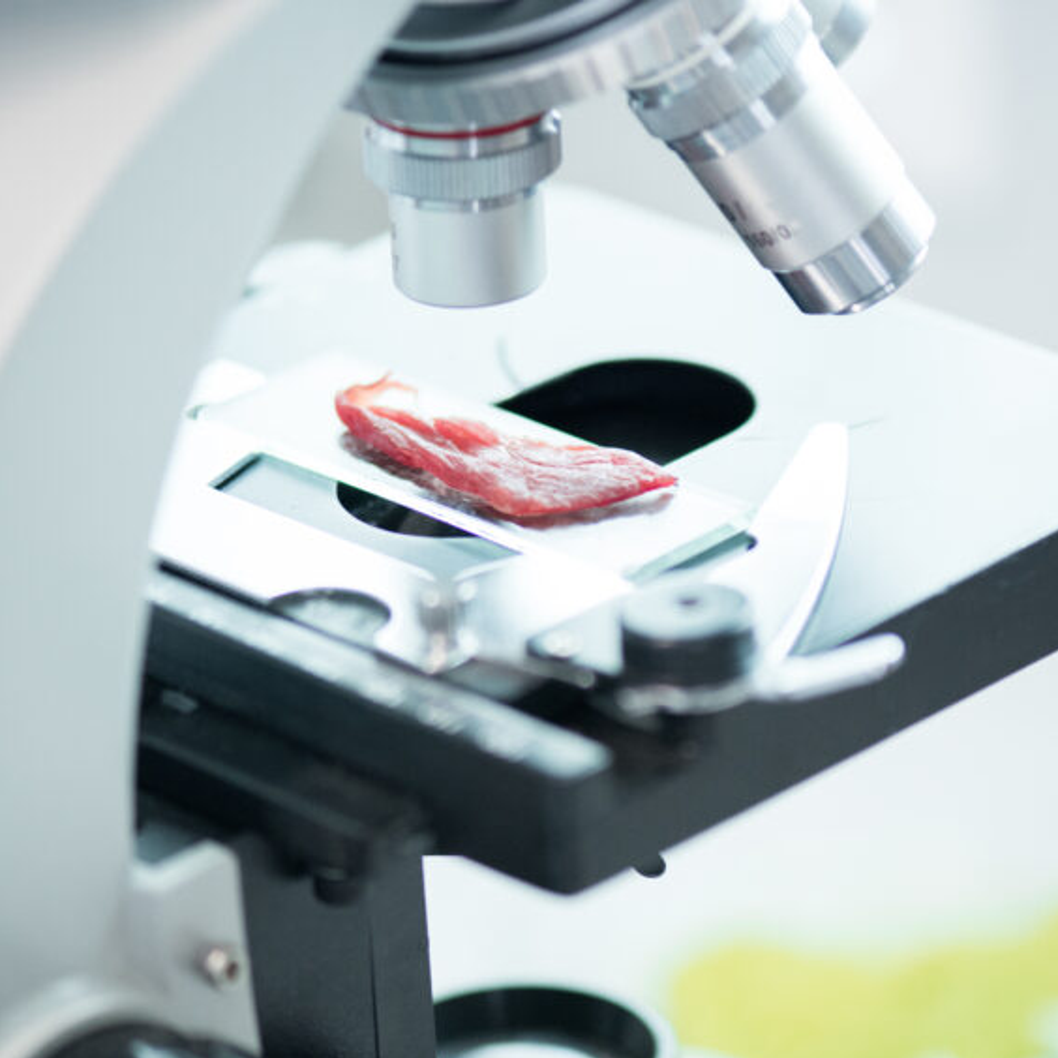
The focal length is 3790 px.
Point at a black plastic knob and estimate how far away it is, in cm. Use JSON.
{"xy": [689, 636], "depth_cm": 45.5}
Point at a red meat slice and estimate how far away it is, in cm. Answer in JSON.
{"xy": [494, 456], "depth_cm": 52.9}
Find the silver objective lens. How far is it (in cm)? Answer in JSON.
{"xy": [466, 207], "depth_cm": 48.8}
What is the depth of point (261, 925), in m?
0.469
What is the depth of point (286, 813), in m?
0.458
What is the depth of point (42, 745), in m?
0.442
